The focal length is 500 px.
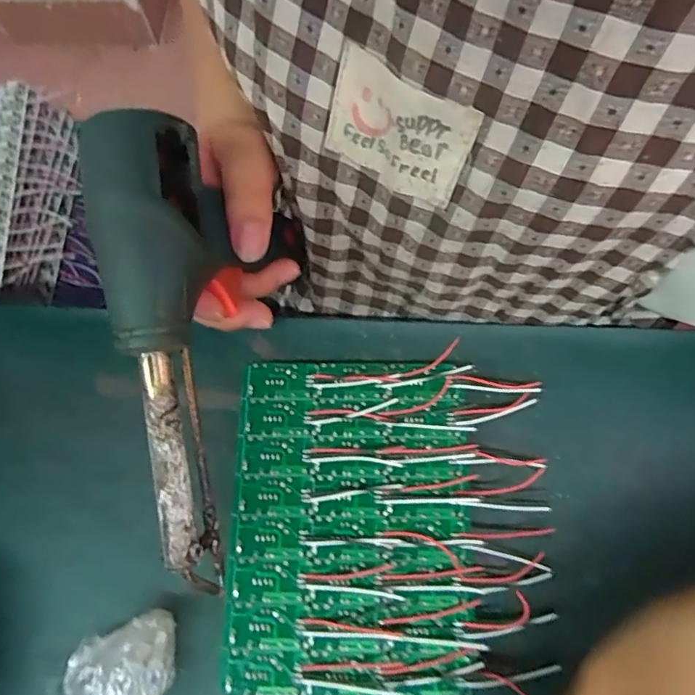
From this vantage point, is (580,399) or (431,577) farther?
(580,399)

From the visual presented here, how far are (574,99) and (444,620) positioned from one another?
0.683 feet

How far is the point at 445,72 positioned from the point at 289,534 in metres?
0.198

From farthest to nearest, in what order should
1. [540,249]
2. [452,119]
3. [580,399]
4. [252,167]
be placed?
[580,399] → [252,167] → [540,249] → [452,119]

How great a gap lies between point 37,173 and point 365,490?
0.632 m

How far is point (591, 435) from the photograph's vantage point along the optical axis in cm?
25.6

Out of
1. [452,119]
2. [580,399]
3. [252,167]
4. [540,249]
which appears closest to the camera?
[452,119]

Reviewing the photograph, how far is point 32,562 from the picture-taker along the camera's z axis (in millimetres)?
248

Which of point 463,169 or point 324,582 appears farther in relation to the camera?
point 324,582

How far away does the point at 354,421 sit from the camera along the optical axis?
0.246m

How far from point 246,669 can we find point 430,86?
24.5 cm

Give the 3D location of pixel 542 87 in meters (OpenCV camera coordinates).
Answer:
(0.062, -0.083, 0.165)

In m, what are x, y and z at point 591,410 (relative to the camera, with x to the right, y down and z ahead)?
(0.129, 0.034, 0.261)

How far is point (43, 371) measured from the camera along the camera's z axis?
0.283m

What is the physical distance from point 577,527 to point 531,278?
122 millimetres

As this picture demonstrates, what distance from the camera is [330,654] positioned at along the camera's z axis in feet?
0.692

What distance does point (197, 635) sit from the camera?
23.1 centimetres

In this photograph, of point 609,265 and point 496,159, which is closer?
point 496,159

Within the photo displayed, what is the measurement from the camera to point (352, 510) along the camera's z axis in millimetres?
232

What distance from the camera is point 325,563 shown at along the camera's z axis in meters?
0.224

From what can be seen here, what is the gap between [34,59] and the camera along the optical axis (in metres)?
1.606

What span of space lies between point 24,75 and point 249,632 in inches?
77.39

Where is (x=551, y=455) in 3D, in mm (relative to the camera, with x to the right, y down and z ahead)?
(105, 56, 251)
